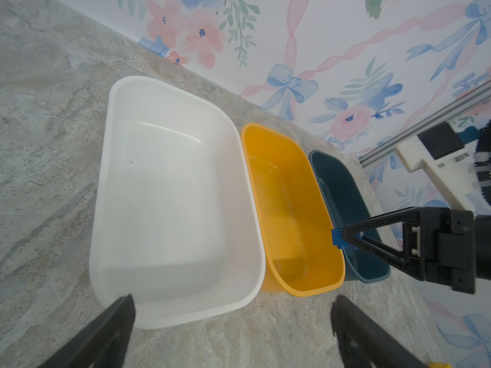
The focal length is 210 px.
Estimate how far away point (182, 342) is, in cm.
20.8
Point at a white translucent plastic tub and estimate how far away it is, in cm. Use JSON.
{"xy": [176, 249], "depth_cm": 24.0}
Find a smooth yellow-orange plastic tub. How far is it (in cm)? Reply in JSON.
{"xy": [305, 265], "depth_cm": 35.0}
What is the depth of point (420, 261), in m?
0.20
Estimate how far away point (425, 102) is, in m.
0.62
